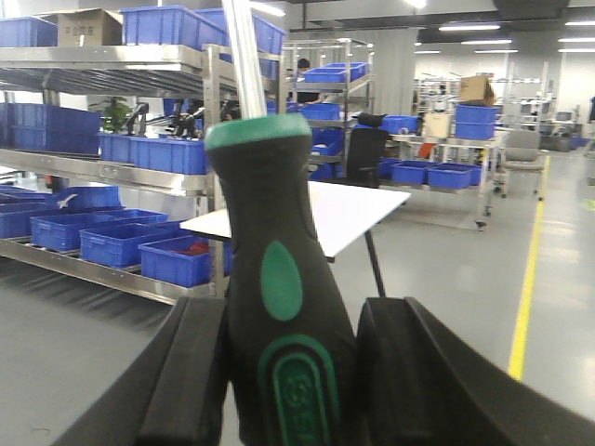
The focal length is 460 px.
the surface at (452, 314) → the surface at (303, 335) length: 274.4 centimetres
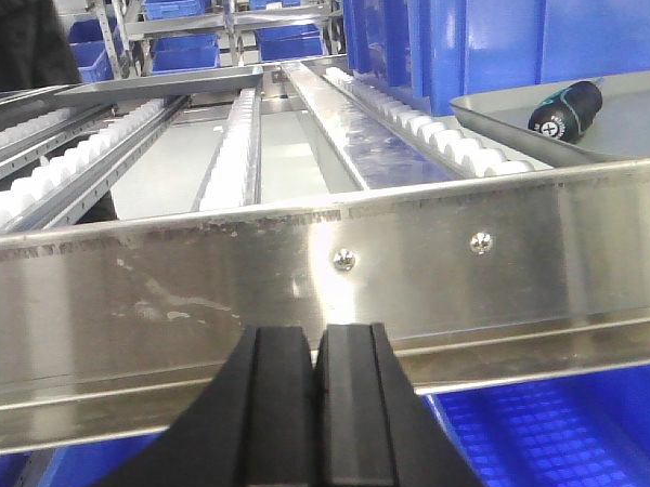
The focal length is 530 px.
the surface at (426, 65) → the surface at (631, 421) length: 65.4 centimetres
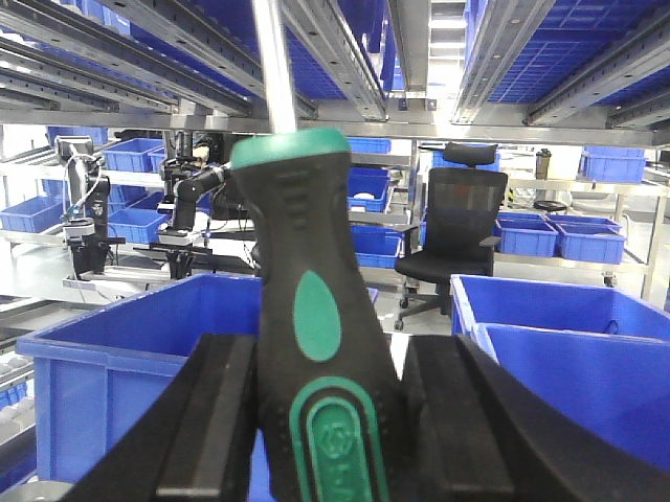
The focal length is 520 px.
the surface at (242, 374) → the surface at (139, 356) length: 46.9 centimetres
